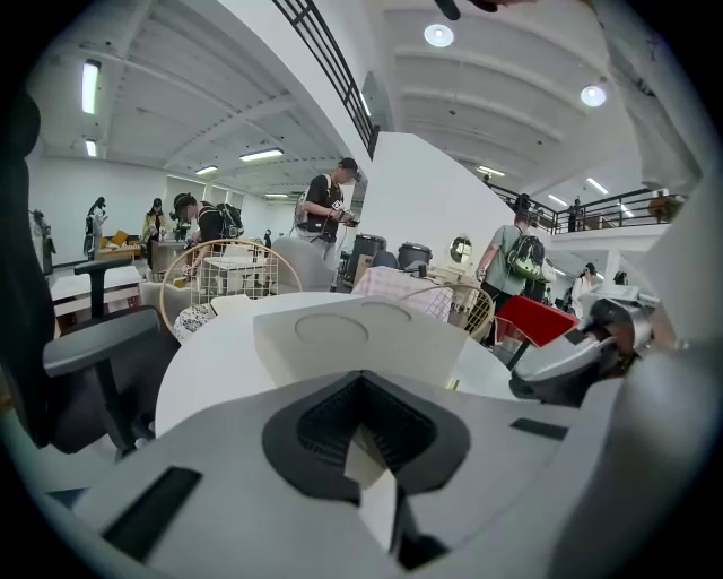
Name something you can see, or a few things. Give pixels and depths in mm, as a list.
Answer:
- box [363, 338]: 177 mm

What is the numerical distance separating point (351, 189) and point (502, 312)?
9.899ft

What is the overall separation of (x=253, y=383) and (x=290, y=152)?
4147mm

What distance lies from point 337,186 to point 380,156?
9.254ft

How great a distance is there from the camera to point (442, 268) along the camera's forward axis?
3192mm

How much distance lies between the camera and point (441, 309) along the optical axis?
1131 mm

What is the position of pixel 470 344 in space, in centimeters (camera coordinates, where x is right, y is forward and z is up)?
(22.2, 30.2, -11.2)

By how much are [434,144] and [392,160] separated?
13.961 feet

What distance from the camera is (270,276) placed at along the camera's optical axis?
1.012m

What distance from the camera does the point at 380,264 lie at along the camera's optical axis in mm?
2523

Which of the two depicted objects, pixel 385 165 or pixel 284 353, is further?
pixel 385 165

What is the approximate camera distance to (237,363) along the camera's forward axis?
166mm

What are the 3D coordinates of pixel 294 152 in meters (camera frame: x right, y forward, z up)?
(-1.417, 2.943, 2.936)

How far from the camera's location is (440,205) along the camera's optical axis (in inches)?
125.37

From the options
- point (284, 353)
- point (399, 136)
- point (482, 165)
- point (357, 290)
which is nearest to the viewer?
point (284, 353)

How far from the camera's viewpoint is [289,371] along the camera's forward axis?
11.5 centimetres

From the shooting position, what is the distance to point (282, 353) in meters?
0.128
